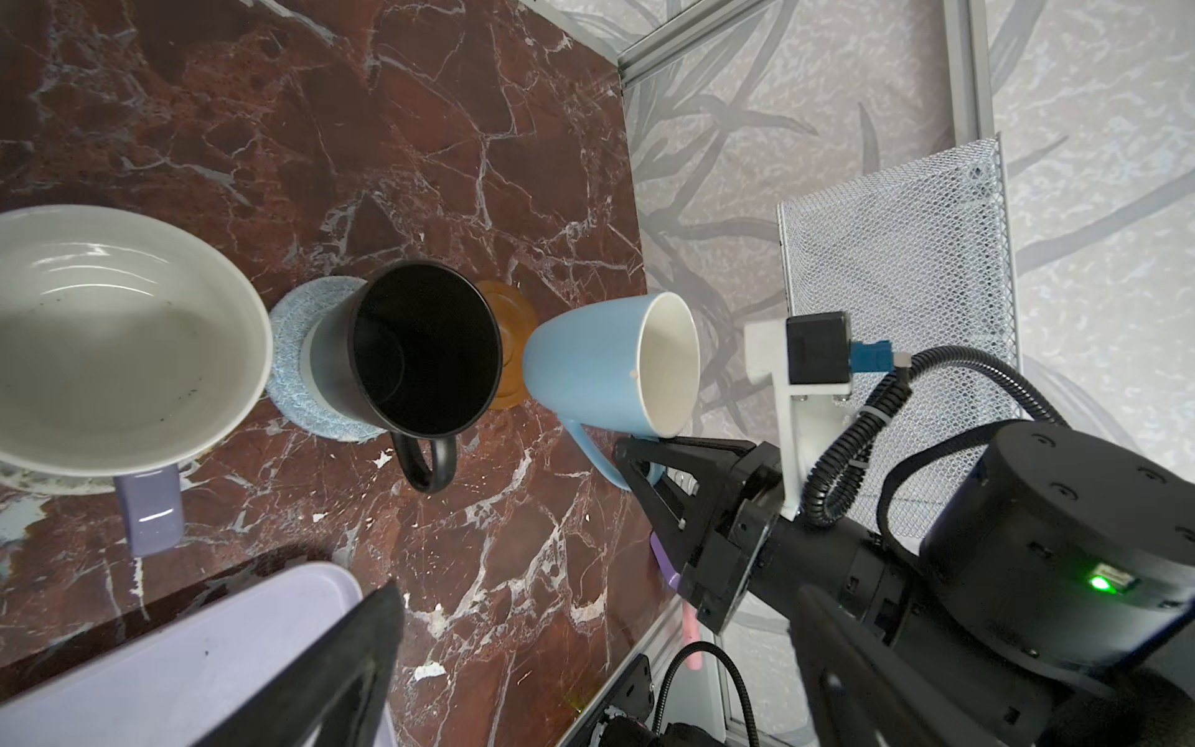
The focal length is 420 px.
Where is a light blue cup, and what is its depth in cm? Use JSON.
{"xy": [612, 361], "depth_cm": 23.8}
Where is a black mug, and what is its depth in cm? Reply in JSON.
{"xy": [400, 361], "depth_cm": 30.8}
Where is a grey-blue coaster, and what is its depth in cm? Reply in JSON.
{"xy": [304, 304], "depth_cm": 26.7}
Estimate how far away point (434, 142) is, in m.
0.354
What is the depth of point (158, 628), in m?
0.212
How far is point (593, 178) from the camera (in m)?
0.525
